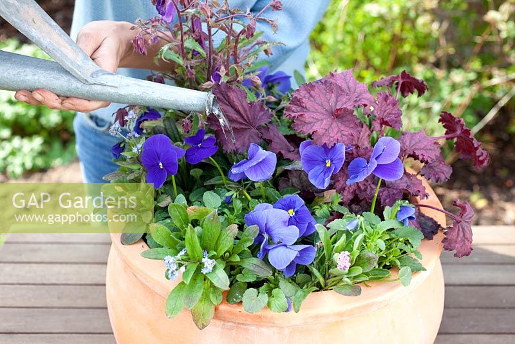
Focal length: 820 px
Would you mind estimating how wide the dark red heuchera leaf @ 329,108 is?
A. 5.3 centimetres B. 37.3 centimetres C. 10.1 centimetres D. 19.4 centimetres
C
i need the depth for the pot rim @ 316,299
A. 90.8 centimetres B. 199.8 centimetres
A
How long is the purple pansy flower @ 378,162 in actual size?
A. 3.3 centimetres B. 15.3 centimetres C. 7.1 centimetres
C
